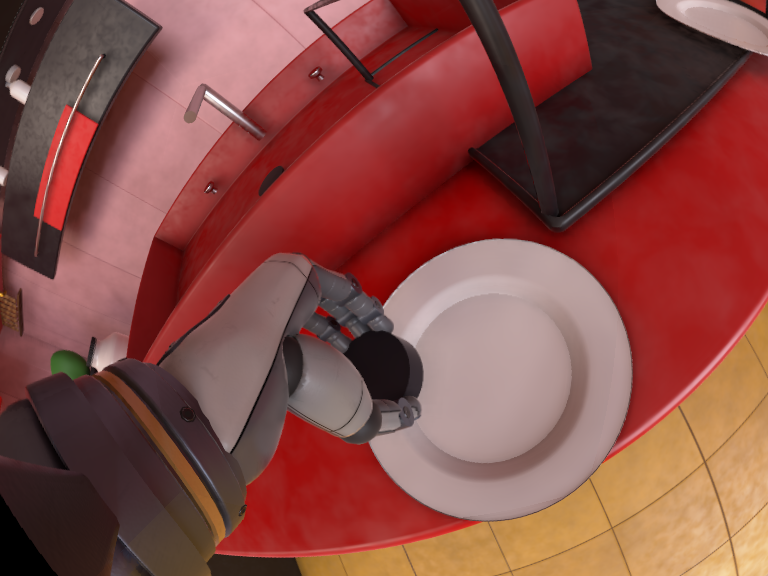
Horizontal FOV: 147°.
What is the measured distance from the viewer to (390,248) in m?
0.317

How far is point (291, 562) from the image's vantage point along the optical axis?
1108mm

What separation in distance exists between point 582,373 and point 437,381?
0.113 meters

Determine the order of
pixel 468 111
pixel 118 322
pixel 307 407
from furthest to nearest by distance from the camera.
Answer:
pixel 118 322 > pixel 468 111 > pixel 307 407

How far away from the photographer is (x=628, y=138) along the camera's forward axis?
18.5 cm

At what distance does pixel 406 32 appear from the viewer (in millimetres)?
527

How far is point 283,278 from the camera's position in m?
0.113

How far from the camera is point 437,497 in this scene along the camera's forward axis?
7.13 inches

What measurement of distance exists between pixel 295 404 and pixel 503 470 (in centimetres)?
16.2

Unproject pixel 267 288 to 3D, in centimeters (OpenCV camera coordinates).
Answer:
(-4.3, 0.0, 10.4)

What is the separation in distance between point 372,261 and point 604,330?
0.776 feet

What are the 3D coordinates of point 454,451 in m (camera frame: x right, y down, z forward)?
(0.053, 0.124, 0.199)

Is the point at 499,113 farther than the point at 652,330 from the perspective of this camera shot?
Yes

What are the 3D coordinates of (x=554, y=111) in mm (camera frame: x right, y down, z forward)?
(180, -187, 241)

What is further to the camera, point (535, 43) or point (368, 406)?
point (535, 43)

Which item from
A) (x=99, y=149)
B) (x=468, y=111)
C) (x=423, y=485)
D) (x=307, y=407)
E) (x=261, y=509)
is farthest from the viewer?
(x=99, y=149)

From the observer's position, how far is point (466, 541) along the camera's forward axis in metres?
0.822

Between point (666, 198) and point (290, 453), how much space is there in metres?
0.453

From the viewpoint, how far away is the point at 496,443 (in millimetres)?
185

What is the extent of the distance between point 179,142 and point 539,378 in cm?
142.8

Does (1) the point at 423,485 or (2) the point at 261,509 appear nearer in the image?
(1) the point at 423,485

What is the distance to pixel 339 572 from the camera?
1.002 m

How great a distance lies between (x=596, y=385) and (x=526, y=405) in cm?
5.2
